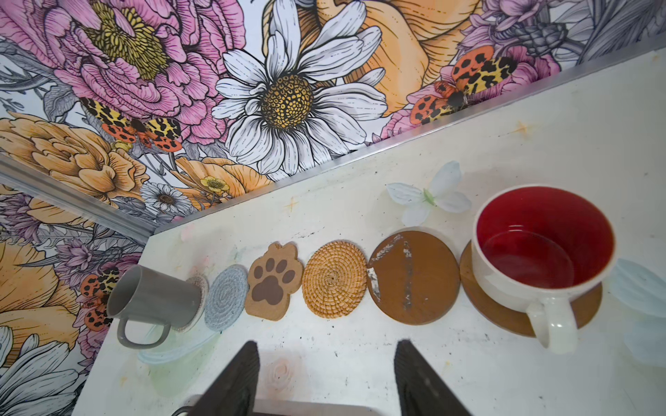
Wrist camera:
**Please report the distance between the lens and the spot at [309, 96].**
The spot at [309, 96] appears at a camera distance of 38.5 cm.

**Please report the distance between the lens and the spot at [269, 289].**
The spot at [269, 289] appears at a camera distance of 38.7 cm.

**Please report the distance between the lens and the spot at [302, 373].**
The spot at [302, 373] appears at a camera distance of 30.5 cm.

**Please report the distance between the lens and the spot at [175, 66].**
The spot at [175, 66] appears at a camera distance of 35.2 cm.

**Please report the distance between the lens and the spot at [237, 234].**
The spot at [237, 234] appears at a camera distance of 50.6 cm.

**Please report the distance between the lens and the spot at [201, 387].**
The spot at [201, 387] appears at a camera distance of 37.0 cm.

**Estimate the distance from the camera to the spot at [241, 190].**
The spot at [241, 190] has a depth from the camera of 59.2 cm.

